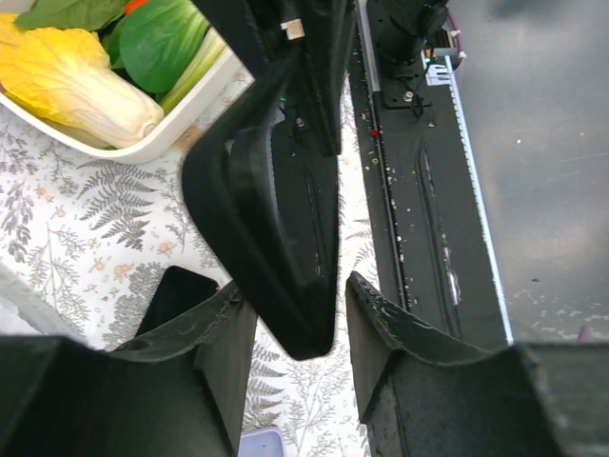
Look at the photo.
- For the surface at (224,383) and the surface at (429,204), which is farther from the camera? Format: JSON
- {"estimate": "surface at (429,204)"}
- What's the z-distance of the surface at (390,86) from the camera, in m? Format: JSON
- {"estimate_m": 0.543}
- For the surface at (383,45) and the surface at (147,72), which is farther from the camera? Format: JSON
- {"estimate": "surface at (383,45)"}
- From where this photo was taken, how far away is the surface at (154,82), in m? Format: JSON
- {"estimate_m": 0.454}
